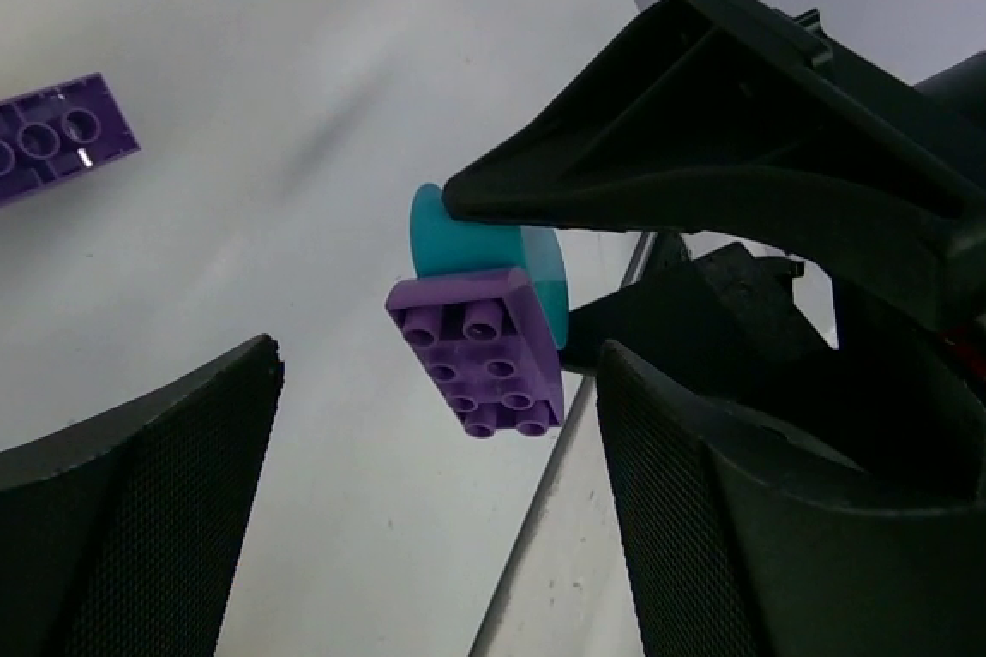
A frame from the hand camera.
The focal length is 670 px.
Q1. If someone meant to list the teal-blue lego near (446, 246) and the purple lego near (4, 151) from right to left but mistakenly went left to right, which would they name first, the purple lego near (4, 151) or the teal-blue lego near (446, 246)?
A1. the purple lego

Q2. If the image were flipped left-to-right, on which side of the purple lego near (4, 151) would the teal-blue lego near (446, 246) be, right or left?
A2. left

